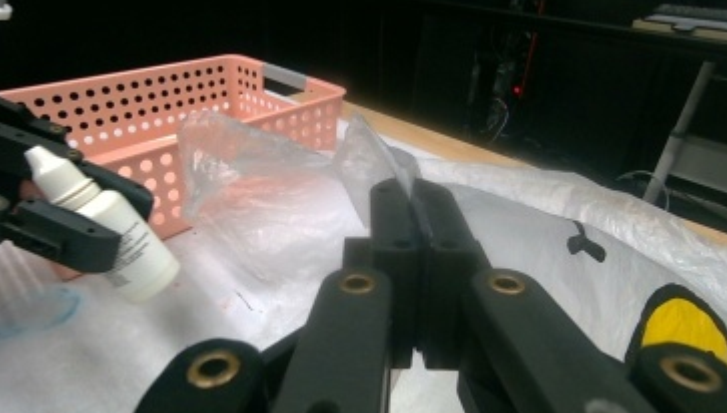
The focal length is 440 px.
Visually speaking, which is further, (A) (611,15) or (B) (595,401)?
(A) (611,15)

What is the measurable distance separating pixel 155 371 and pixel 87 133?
32.2cm

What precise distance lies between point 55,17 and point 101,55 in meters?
0.112

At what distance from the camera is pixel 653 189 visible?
4.788 feet

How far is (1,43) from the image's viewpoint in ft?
2.722

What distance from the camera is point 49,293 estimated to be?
300 mm

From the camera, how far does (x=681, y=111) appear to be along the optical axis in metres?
1.375

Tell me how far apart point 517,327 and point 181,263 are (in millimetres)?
312

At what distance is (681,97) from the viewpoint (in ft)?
4.510

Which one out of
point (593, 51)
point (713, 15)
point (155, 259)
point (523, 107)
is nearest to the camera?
point (155, 259)

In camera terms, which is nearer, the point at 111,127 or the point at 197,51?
the point at 111,127

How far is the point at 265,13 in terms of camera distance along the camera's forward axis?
128.4 centimetres

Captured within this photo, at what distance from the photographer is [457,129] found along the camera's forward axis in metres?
1.788

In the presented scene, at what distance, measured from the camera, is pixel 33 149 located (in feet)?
0.624

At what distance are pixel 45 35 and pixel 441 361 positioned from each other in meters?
1.101

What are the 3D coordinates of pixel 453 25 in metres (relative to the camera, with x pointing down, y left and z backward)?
(-0.661, -0.329, -1.570)

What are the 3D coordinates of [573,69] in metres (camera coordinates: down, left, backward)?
(-0.544, -0.835, -1.698)

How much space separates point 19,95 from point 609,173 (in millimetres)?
1794

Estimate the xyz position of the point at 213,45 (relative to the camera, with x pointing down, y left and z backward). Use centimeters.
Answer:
(-44.2, 41.1, -119.4)

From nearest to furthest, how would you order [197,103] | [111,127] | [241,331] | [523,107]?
[241,331], [111,127], [197,103], [523,107]

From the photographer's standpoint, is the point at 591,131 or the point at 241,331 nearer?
the point at 241,331

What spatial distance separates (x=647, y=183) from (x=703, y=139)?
226mm

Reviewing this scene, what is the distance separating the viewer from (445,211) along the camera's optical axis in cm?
9.3
